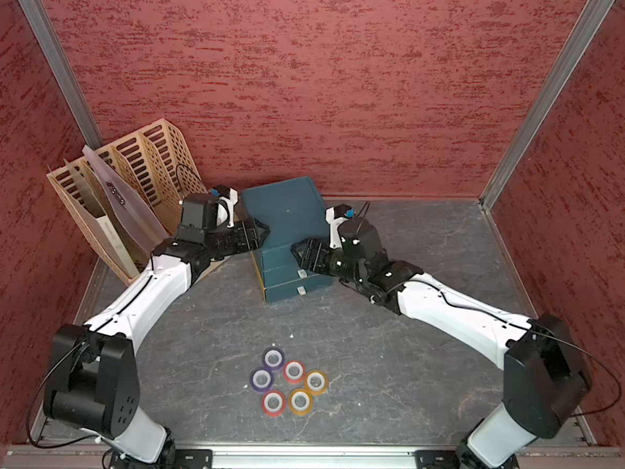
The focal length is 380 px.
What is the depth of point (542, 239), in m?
1.020
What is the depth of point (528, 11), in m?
0.838
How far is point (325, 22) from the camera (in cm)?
85.1
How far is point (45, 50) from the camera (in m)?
0.875
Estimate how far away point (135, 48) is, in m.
0.903
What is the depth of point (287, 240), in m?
0.837
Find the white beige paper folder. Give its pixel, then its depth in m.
(98, 211), 0.786 m
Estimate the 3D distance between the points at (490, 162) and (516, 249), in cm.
27.2
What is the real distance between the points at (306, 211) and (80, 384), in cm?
57.6
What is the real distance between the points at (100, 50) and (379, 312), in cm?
93.0
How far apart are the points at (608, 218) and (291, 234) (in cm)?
66.8
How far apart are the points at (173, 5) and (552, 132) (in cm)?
96.4
